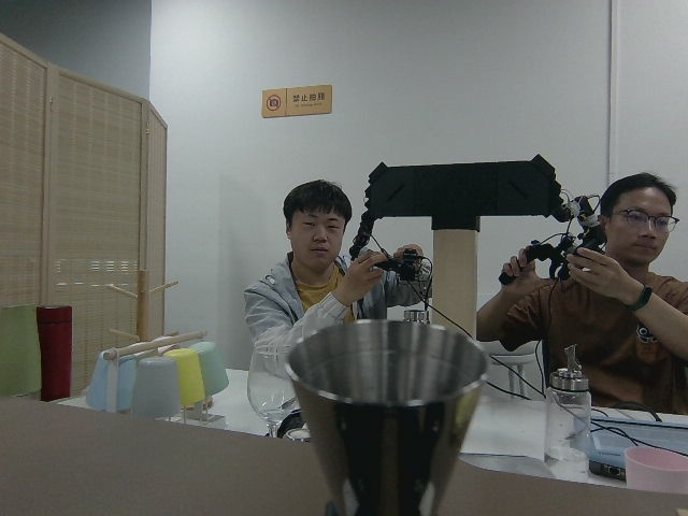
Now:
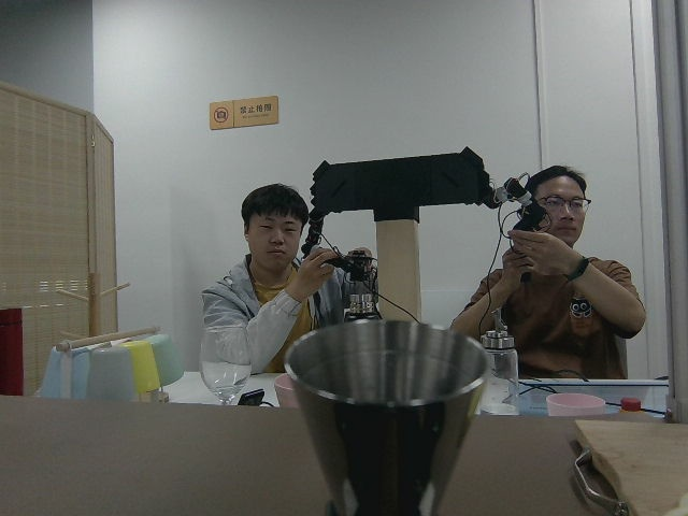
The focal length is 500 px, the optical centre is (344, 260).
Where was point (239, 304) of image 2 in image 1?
[281, 304]
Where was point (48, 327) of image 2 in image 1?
[98, 312]
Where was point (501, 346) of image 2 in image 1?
[573, 388]
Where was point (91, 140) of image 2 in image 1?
[146, 127]
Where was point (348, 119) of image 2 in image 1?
[403, 112]
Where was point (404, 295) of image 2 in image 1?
[461, 310]
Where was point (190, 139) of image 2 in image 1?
[242, 126]
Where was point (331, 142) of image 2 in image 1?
[384, 135]
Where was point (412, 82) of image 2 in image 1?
[472, 74]
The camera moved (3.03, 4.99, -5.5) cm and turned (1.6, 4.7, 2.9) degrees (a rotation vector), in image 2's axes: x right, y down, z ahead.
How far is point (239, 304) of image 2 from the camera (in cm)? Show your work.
Match in image 1: (281, 304)
Lens distortion: small
Corrected for the turn = (281, 304) rotated by (-1.6, -4.7, -2.9) degrees = (241, 323)
Shift in y = 323 - 304 = 19 px
Pixels from centre = 323 - 260 = 63 px
Depth = (focal length × move down - pixels from centre × move ahead) / shift = (500 × 4.99 - 63 × (-5.5)) / 19 = (2495 - (-346.5)) / 19 = 2841.5 / 19 = 149.6 cm
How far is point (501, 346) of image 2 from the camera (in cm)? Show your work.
Match in image 1: (573, 388)
Lens distortion: small
Corrected for the turn = (573, 388) rotated by (-1.6, -4.7, -2.9) degrees = (533, 388)
Shift in y = 388 - 346 = 42 px
Pixels from centre = 388 - 260 = 128 px
Depth = (focal length × move down - pixels from centre × move ahead) / shift = (500 × 4.99 - 128 × (-5.5)) / 42 = (2495 - (-704)) / 42 = 3199 / 42 = 76.2 cm
